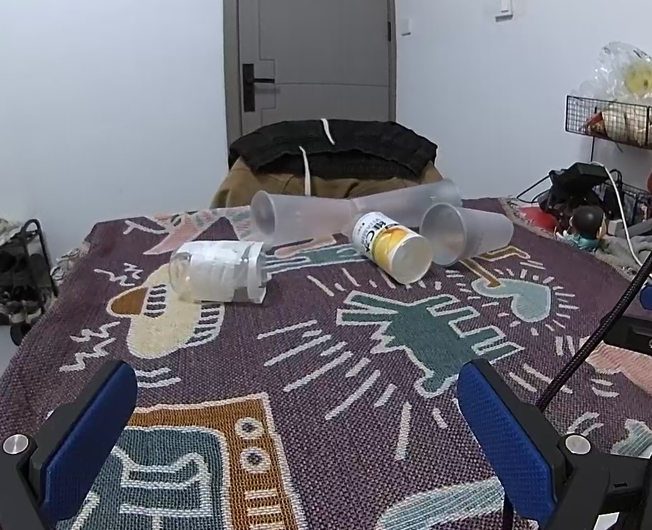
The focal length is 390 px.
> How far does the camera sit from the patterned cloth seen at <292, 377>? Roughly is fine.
The depth is 12 inches.
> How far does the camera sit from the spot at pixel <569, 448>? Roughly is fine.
The depth is 3 inches.
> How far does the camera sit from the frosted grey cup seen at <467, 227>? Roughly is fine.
The depth is 19 inches.
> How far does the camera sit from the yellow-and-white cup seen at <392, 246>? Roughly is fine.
The depth is 18 inches.
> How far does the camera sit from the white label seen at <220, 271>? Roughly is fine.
The depth is 16 inches.
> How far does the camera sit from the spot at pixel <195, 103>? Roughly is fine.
The depth is 64 inches.
